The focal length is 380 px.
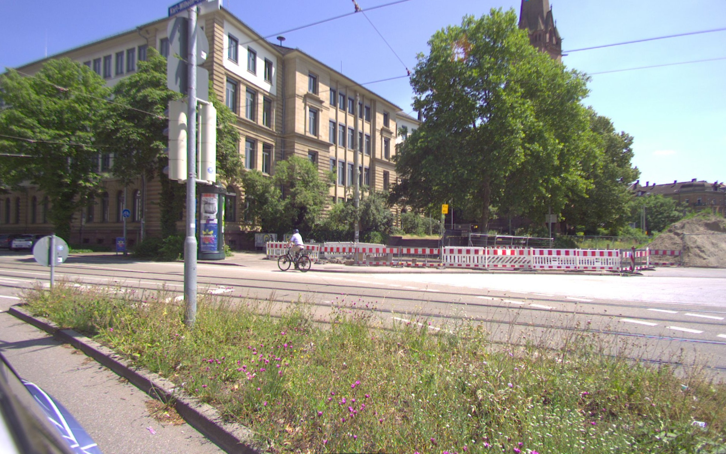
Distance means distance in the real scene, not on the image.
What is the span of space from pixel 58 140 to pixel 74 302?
27.9 m

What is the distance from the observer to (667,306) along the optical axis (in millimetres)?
8423

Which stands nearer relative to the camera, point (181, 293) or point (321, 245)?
point (181, 293)

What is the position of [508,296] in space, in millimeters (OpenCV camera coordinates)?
(3971, 1787, 9894)

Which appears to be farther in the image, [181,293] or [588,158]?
[588,158]

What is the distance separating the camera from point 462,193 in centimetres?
3107

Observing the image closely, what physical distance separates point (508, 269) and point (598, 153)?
62.2 ft

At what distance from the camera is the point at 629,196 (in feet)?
137

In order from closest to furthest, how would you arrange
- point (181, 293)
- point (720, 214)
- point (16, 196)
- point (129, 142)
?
point (181, 293) → point (129, 142) → point (720, 214) → point (16, 196)

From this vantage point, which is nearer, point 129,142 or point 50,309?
point 50,309

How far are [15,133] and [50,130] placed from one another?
2550mm

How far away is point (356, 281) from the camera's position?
13.3 meters

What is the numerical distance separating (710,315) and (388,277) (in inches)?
370

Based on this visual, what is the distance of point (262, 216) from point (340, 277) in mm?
18360

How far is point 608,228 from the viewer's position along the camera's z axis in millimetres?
65206

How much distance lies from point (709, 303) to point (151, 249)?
26.2m

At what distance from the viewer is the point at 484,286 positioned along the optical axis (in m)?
11.8

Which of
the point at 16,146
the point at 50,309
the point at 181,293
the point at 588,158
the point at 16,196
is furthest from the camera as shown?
the point at 16,196

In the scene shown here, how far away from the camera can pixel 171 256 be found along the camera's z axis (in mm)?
22940

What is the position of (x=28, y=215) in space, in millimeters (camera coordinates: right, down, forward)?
(-36298, -1117, 41598)

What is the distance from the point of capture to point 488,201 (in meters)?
34.9

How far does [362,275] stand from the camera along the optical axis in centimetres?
1586

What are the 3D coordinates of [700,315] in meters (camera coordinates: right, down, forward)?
(6.72, 1.71, 7.40)
